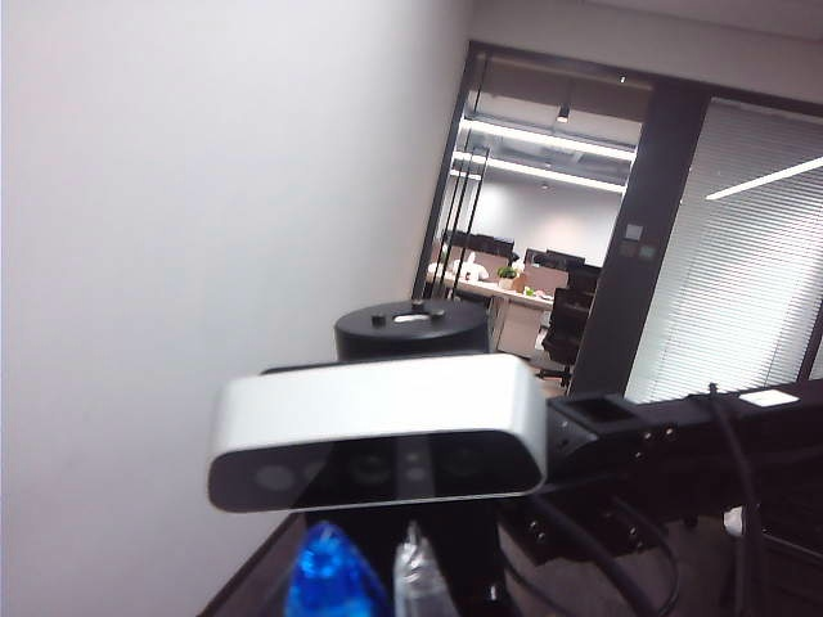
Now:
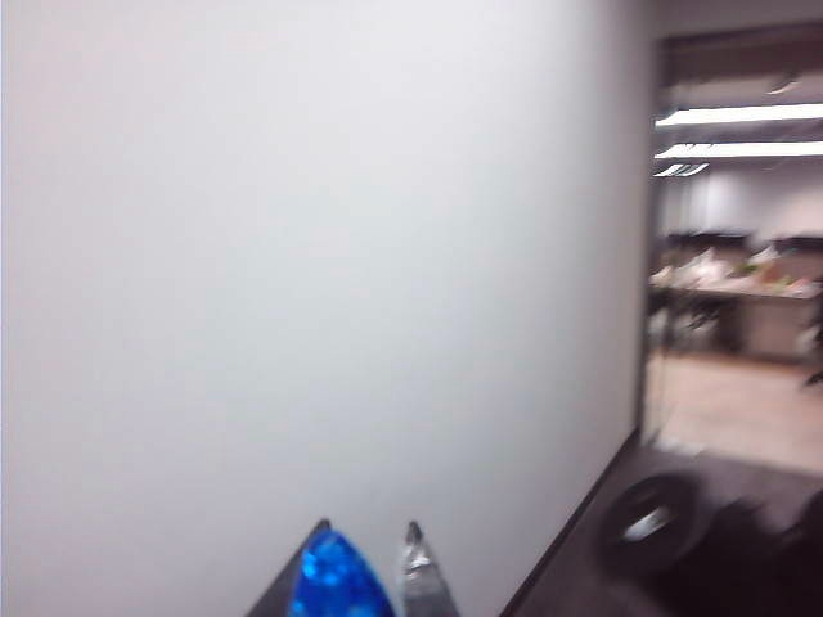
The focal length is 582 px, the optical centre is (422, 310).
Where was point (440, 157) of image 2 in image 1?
[223, 89]
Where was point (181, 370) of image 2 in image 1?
out of view
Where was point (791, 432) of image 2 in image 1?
hidden
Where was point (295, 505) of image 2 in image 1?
out of view
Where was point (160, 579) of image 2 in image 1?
out of view
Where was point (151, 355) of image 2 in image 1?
out of view
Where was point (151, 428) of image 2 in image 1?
out of view
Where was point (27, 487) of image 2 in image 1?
out of view
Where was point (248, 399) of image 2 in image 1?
out of view
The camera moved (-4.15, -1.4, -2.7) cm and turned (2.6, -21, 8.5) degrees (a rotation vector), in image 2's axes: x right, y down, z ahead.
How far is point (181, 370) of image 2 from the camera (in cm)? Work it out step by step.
In image 1: out of view, so can't triangulate
Estimated depth ≈ 70.8 cm
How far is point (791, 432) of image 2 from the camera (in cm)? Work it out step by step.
In image 1: hidden, so can't triangulate
Estimated depth ≈ 289.9 cm
